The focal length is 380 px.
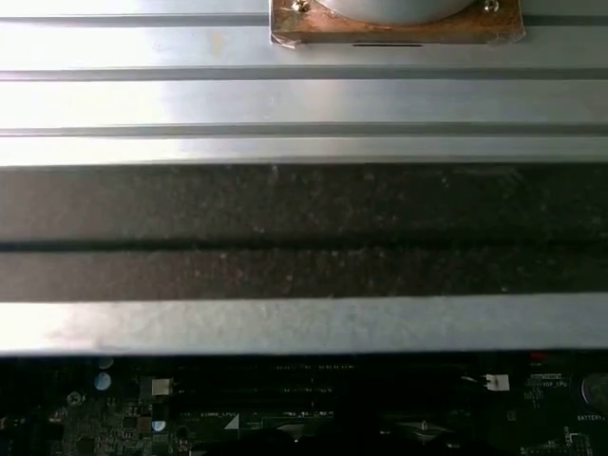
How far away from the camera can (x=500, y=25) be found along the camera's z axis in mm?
234

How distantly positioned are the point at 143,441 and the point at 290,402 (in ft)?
0.224

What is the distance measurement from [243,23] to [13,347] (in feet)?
0.833

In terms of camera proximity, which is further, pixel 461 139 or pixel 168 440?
pixel 461 139

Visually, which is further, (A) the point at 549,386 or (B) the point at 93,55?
(B) the point at 93,55

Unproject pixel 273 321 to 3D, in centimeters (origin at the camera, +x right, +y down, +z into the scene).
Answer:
(-0.3, 0.8, 3.6)

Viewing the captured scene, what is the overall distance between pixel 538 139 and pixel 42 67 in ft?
1.024

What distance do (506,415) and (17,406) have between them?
8.80 inches

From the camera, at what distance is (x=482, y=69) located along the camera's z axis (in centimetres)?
23.6

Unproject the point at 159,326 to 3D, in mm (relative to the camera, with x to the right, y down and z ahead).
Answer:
(-14, 9, 36)

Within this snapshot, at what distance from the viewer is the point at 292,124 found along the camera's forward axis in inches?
8.97

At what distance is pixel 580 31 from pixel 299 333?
31.0cm

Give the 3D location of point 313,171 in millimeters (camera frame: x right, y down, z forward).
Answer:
(1, -6, 37)

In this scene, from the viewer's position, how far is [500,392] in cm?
17.4

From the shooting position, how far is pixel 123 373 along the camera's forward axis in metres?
0.174

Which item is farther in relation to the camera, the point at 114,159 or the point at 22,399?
the point at 114,159

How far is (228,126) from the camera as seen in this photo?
22.7cm

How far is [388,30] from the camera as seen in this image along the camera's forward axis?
9.15 inches

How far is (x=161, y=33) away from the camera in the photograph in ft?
0.789

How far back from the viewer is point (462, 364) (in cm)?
17.3

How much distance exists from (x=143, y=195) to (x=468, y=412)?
0.184 m
